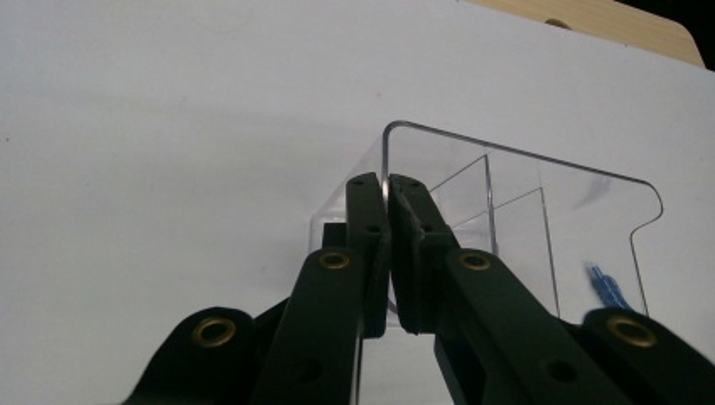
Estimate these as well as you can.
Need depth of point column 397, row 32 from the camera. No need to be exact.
27 cm

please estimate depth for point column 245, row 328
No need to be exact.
6 cm

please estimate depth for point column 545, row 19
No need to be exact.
37 cm

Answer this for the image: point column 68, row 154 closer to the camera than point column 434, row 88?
yep

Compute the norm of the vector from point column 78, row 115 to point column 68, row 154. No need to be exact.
2 cm

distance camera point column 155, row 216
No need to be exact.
18 cm

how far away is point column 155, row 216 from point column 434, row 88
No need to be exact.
20 cm

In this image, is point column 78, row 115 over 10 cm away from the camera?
yep

